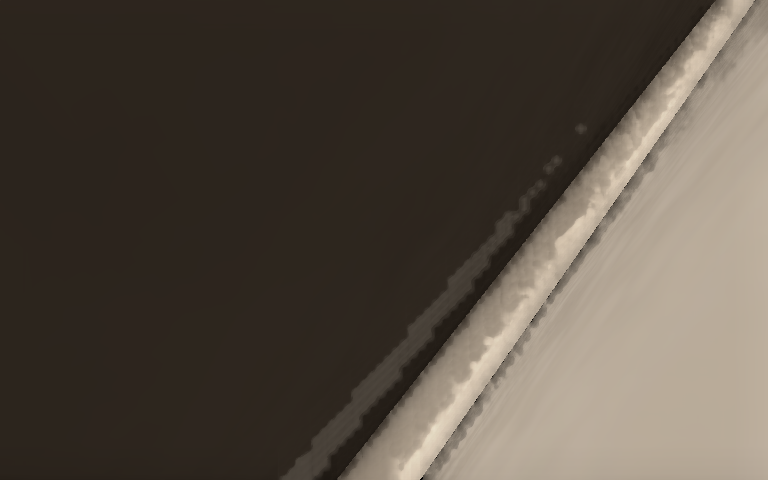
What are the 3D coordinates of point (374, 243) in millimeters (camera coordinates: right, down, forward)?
(-5, 2, 228)

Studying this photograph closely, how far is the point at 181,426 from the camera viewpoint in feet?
0.571

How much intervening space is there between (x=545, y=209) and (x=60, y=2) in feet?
2.942

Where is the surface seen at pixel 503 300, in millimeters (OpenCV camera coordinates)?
(232, 117, 848)

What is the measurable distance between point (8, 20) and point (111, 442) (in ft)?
0.428

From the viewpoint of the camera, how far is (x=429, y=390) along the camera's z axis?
2.478ft

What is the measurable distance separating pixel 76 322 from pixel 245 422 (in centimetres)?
14.6

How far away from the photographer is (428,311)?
18.71 inches

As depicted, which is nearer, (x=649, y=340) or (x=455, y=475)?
(x=649, y=340)

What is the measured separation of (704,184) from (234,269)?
0.148m

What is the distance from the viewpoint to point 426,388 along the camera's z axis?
29.80 inches

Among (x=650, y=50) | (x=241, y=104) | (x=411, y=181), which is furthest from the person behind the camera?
(x=650, y=50)

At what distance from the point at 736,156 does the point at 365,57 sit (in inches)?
4.19

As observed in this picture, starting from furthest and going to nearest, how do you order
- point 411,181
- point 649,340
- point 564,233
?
point 564,233, point 411,181, point 649,340

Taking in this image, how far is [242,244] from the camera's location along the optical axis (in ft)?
0.451

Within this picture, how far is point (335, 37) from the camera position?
0.386 ft

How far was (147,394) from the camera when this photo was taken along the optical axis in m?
0.143

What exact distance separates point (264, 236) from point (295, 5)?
71 millimetres

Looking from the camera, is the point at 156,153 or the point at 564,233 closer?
the point at 156,153

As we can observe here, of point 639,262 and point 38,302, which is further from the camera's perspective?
point 639,262

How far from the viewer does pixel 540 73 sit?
0.964 ft

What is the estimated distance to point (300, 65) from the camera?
11.3cm

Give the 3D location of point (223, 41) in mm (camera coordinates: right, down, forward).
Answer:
(-34, -42, 92)
